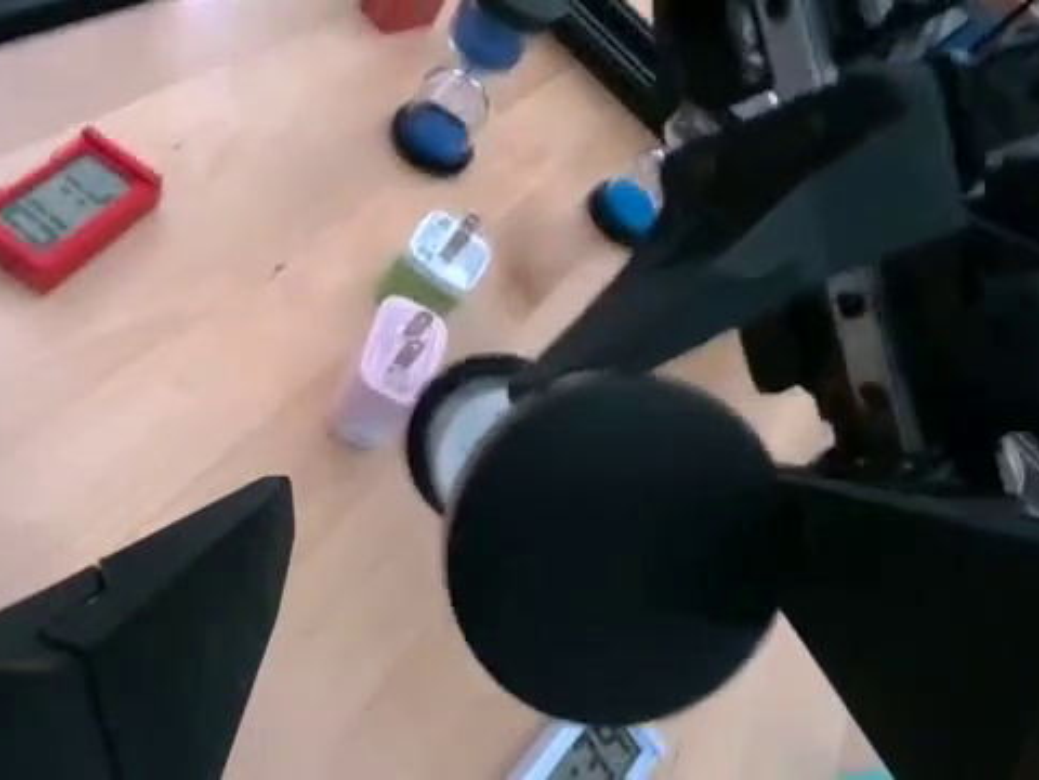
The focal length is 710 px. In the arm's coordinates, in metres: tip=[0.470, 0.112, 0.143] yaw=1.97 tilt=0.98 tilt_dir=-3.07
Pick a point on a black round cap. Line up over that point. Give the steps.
Black round cap: pixel (611, 562)
Where the gripper would land: (532, 508)
Error right in the image ≈ 0.001 m
Error up in the image ≈ -0.013 m
Image right, in the arm's axes = (cos(yaw), sin(yaw)) = (cos(1.97), sin(1.97)) = (-0.389, 0.921)
Image up, in the arm's axes = (-sin(yaw), cos(yaw)) = (-0.921, -0.389)
Move = error right × image right + error up × image up = 0.001 × (-0.389, 0.921) + (-0.013) × (-0.921, -0.389) = (0.012, 0.006) m
Target = tip + move = (0.470, 0.112) + (0.012, 0.006) = (0.482, 0.118) m
Distance to move = √(0.012² + 0.006²) = 0.013 m
Lined up to begin with (within 0.02 m)? 0.013 < 0.02, so yes
